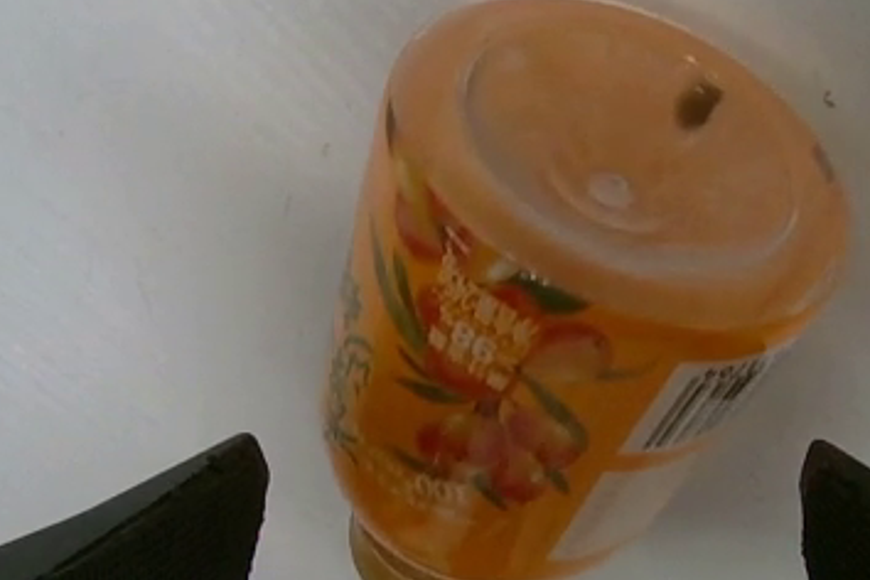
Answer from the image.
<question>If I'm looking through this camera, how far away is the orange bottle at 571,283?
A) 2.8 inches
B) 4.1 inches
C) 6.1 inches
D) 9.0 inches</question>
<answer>B)</answer>
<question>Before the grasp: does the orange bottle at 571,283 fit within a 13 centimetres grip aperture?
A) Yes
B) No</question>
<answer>A)</answer>
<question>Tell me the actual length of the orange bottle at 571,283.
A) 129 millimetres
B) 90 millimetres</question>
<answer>B)</answer>
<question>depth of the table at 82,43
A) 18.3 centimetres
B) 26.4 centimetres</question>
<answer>A)</answer>
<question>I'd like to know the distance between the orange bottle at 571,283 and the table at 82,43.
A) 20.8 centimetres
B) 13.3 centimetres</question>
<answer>B)</answer>
